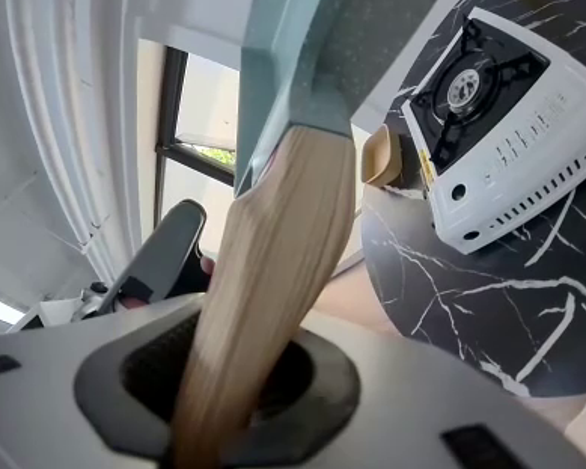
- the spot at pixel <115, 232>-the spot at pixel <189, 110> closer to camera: spot at pixel <189, 110>
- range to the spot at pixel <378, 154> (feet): 2.1
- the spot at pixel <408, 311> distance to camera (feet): 1.3
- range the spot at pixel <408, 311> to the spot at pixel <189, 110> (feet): 5.8
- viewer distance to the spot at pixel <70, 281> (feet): 11.1
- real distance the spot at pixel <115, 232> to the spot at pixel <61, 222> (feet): 4.5
